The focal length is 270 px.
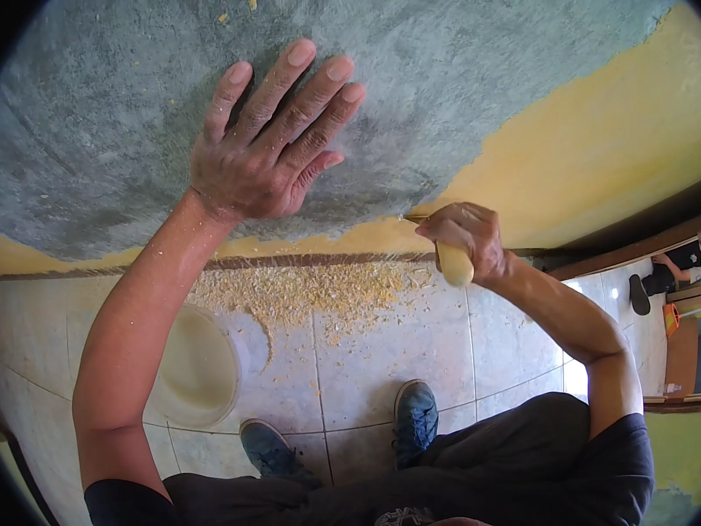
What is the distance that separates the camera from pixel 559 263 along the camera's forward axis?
28.41 inches

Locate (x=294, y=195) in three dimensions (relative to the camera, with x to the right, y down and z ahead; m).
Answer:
(-0.046, -0.055, 0.214)

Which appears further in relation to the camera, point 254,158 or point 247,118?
point 254,158

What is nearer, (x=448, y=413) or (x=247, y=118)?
(x=247, y=118)

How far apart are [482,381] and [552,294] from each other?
45.6 cm

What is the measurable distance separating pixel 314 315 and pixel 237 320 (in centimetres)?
17.3

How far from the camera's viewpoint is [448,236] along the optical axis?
0.799 ft

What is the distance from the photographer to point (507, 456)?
0.20 meters

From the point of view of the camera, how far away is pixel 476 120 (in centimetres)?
17.4

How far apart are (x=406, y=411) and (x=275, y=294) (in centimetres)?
38.4

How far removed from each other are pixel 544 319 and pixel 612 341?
10.8 cm

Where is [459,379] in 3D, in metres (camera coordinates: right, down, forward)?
(0.272, 0.294, 0.596)

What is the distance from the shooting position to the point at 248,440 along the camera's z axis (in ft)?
1.49

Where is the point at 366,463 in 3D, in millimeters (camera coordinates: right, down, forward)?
(29, 472, 508)

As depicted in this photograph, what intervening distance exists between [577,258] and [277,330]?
2.985ft

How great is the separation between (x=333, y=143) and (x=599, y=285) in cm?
120.4

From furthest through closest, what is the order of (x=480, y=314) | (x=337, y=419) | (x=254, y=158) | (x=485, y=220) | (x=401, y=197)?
(x=480, y=314), (x=337, y=419), (x=401, y=197), (x=485, y=220), (x=254, y=158)

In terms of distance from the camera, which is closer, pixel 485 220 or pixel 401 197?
pixel 485 220

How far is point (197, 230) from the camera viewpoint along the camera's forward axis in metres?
0.20

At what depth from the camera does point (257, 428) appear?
0.47 m

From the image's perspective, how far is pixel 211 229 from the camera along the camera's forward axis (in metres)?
0.20

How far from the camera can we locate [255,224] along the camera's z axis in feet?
1.16

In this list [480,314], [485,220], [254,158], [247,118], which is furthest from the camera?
[480,314]
